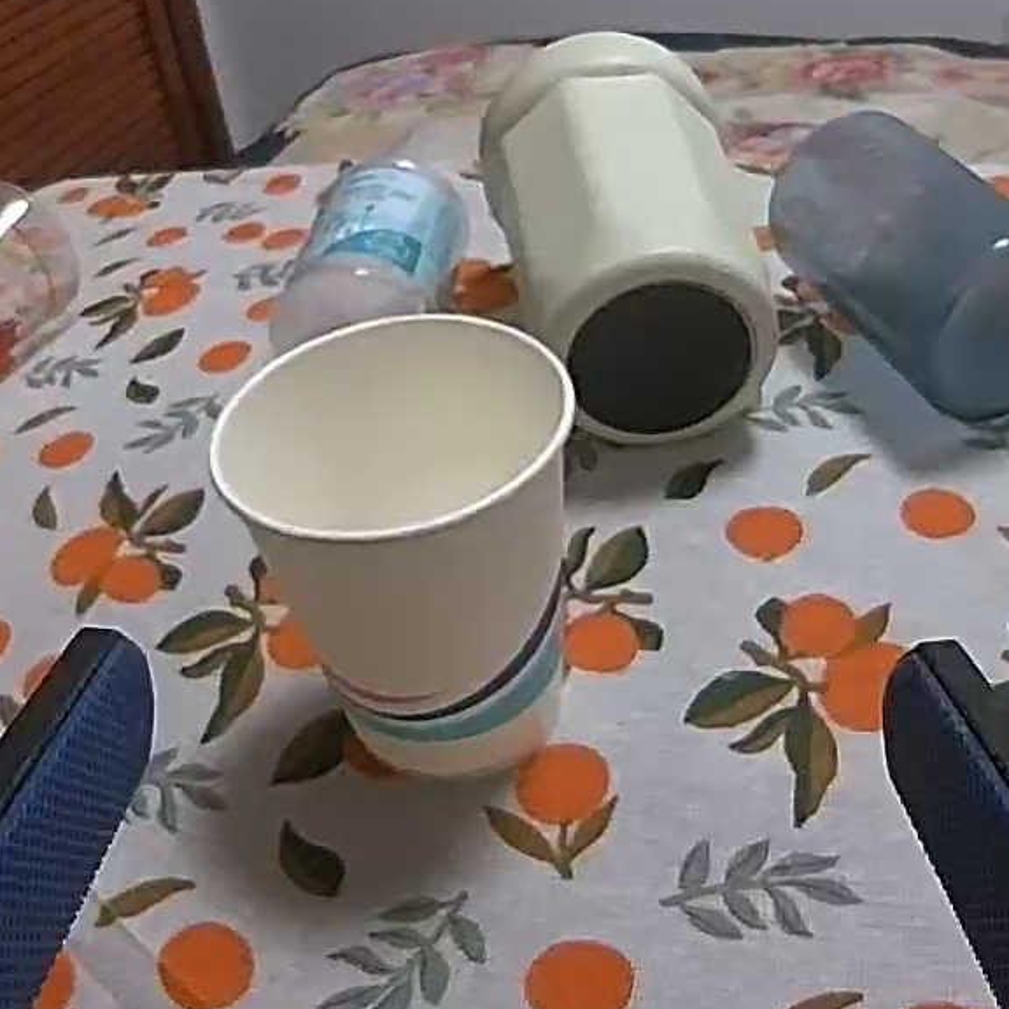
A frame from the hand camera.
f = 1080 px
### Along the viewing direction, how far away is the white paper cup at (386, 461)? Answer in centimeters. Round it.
about 23 cm

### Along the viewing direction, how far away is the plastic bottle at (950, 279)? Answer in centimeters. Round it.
about 28 cm

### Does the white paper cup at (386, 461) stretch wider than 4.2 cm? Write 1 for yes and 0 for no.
1

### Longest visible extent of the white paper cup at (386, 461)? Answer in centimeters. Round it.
about 9 cm

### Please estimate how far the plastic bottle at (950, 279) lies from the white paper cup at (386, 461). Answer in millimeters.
about 164 mm

